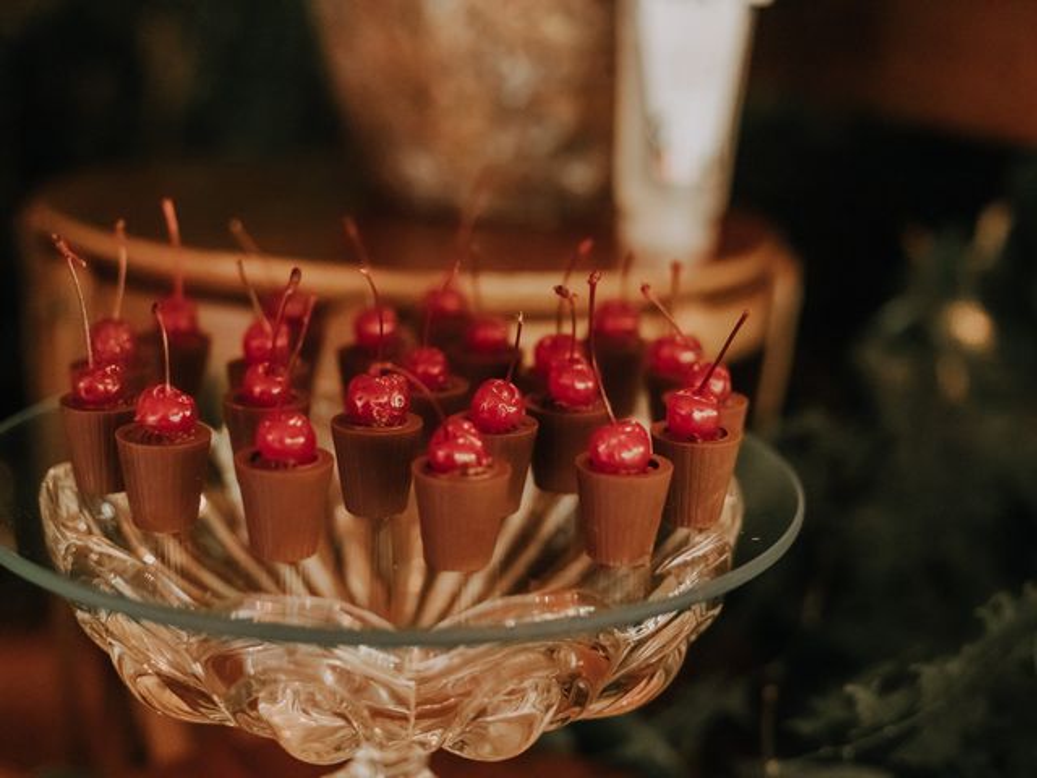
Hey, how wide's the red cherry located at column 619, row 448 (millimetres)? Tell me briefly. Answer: 19 mm
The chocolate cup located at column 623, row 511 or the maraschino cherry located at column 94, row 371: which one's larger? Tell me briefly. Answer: Looks like the maraschino cherry.
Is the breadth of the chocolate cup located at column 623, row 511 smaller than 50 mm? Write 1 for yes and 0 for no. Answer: 1
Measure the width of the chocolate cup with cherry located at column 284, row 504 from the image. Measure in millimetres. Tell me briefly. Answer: I'd say 30 mm.
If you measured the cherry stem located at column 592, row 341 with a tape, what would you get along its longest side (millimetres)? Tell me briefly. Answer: I'd put the cherry stem located at column 592, row 341 at 45 mm.
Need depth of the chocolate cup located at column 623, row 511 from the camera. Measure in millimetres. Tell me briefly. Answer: Somewhere near 631 mm.
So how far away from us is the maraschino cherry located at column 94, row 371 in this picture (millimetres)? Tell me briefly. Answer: Somewhere near 665 mm.
